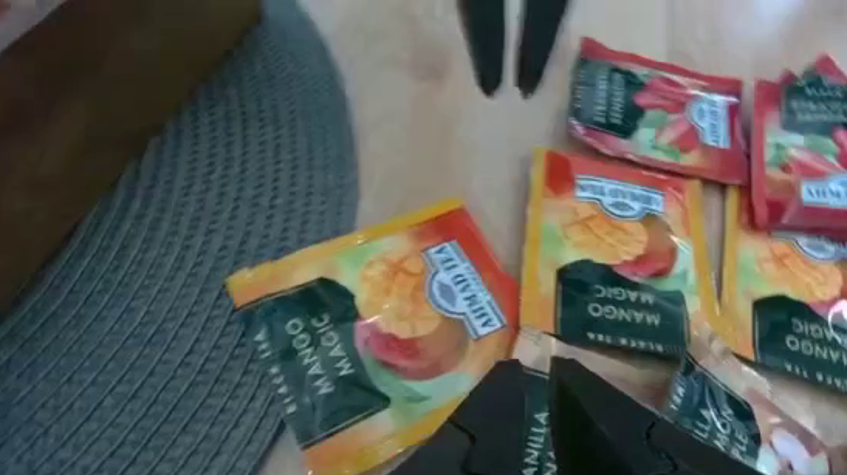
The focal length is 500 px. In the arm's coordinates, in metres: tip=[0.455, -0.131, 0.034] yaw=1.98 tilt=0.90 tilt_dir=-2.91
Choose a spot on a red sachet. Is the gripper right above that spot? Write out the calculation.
Red sachet: pixel (655, 110)
Spot straight below the gripper: (500, 412)
Error right in the image ≈ 0.064 m
Error up in the image ≈ 0.124 m
Image right, in the arm's axes = (cos(yaw), sin(yaw)) = (cos(1.98), sin(1.98)) = (-0.398, 0.917)
Image up, in the arm's axes = (-sin(yaw), cos(yaw)) = (-0.917, -0.398)
Move = error right × image right + error up × image up = 0.064 × (-0.398, 0.917) + 0.124 × (-0.917, -0.398) = (-0.139, 0.009) m
Goal = tip + move = (0.455, -0.131) + (-0.139, 0.009) = (0.316, -0.122) m
Length of the move = √((-0.139)² + 0.009²) = 0.139 m
Lined up (within 0.02 m)? 0.139 ≥ 0.02, so no
